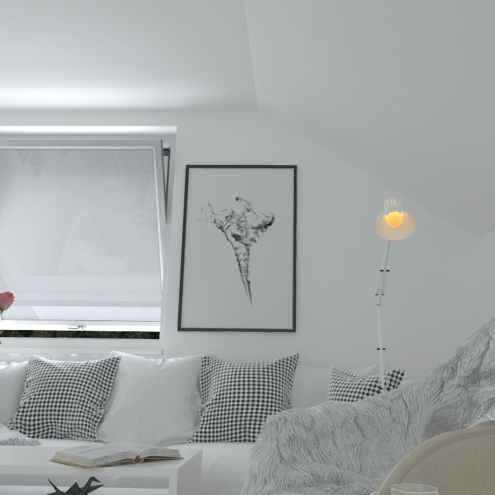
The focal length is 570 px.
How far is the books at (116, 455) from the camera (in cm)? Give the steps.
Endpoints: (52, 461), (178, 449)
Real size ~ 39.9 cm
Size in pixels = sqrt((178 - 52)**2 + (461 - 449)**2) = 127 px
Depth = focal length * real size / size in pixels = 570 * 39.9 / 127 = 179.1 cm
